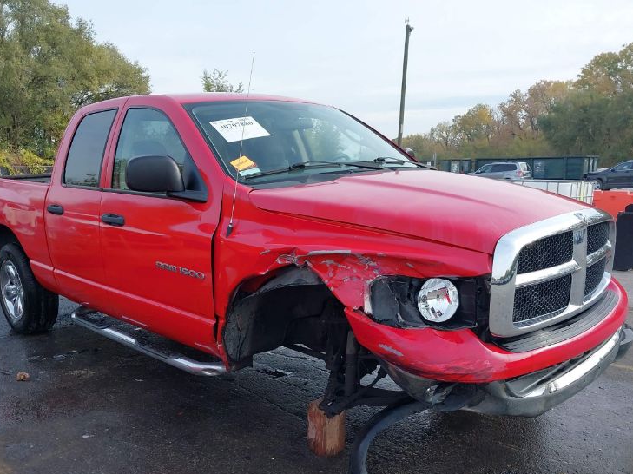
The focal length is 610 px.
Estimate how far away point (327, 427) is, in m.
3.307
